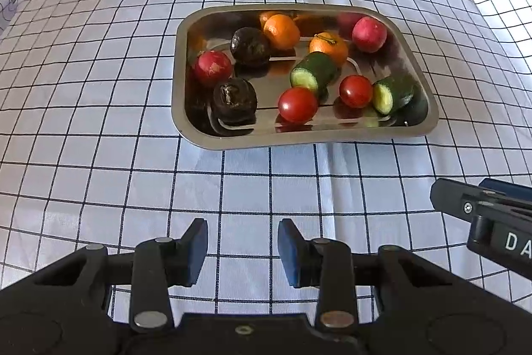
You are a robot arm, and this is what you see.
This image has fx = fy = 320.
<question>Scanned at equal distance, which of the steel tray seen at (210, 27) or the red tomato seen at (297, 104) would fill fewer pixels of a time-of-flight sensor's image?</question>
<answer>the red tomato</answer>
<question>If a horizontal line sweeps up the photo from its bottom edge, which would it touch first, the red fruit seen at (370, 33) or the red tomato seen at (297, 104)?</question>
<answer>the red tomato</answer>
<question>Would recording the width of the red tomato seen at (297, 104) in place of the width of the steel tray seen at (210, 27) underestimate or overestimate the true width of the steel tray seen at (210, 27)?</question>
<answer>underestimate</answer>
<question>Pushed sideways the long way to the frame's border, which border does the red fruit seen at (370, 33) hit, right or left?</question>
<answer>left</answer>
